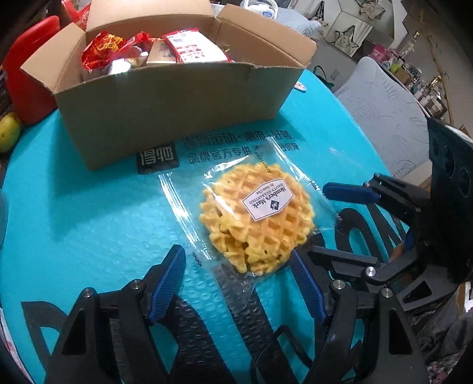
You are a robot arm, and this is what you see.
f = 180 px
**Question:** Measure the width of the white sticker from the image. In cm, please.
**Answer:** About 2.3 cm.

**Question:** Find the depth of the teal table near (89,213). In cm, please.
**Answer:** The camera is 11.0 cm from the teal table.

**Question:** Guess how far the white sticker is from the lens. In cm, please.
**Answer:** Roughly 12.6 cm.

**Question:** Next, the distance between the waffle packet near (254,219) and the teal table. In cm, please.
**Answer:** About 13.0 cm, straight-line.

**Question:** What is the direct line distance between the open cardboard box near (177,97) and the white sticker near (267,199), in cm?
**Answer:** Best guess: 10.0 cm.

